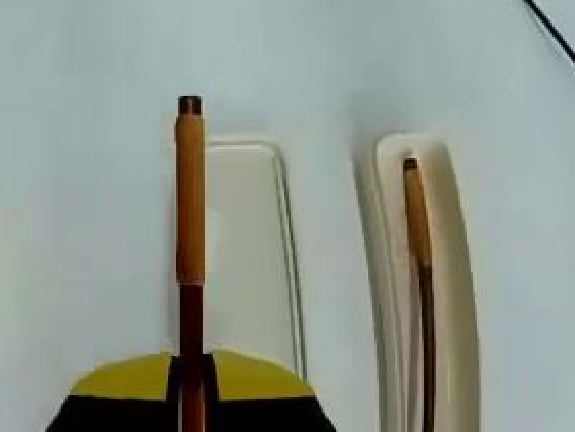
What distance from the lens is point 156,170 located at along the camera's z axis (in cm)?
21.4

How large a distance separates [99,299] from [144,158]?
77 millimetres

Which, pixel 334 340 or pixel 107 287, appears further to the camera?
pixel 334 340

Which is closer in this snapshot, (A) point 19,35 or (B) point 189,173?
(B) point 189,173

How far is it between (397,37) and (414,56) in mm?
17

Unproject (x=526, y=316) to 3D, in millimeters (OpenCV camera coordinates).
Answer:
(164, 70, 254)

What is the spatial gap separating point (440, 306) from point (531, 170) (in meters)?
0.135

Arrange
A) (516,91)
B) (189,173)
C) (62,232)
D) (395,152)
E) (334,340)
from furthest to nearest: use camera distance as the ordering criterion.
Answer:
(516,91) > (395,152) > (334,340) > (62,232) > (189,173)

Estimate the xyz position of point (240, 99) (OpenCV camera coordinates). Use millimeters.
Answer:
(-25, -65, 236)

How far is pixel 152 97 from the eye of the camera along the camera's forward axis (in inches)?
8.78

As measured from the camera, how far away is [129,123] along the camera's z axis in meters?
0.217

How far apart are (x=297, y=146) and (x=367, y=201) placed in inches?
1.95

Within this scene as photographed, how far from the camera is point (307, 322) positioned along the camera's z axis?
0.217 m

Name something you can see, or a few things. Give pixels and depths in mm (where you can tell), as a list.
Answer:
- white case tray [256,220]: 222 mm
- cable [559,44]

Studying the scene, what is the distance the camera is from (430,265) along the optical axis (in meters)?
0.228

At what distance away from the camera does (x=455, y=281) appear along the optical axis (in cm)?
22.7

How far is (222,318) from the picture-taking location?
0.677 feet

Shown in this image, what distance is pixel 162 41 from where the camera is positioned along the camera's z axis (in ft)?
0.764
